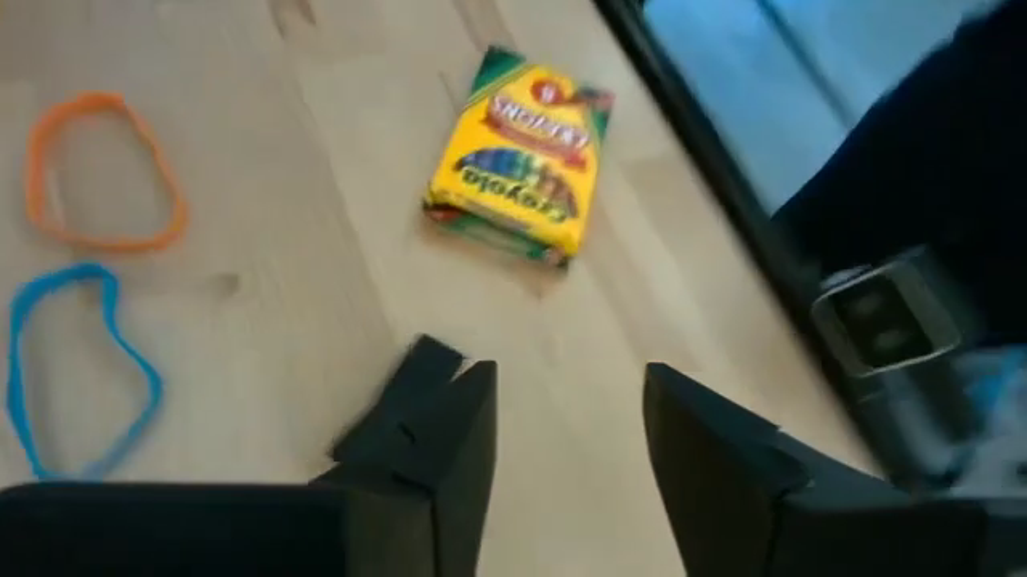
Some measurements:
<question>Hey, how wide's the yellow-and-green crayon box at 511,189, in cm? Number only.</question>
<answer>7.0</answer>
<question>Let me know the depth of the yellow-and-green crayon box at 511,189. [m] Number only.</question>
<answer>0.233</answer>
